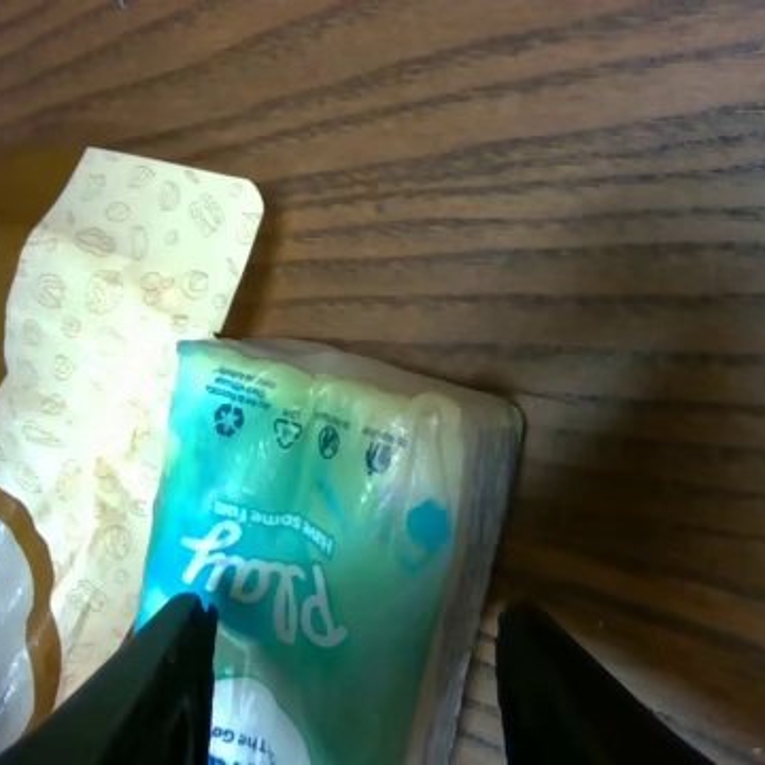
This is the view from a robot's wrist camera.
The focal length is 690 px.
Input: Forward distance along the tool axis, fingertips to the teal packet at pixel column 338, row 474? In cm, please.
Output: 0.9 centimetres
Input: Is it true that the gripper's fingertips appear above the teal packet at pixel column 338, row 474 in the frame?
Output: no
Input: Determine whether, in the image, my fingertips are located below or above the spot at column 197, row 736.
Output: above
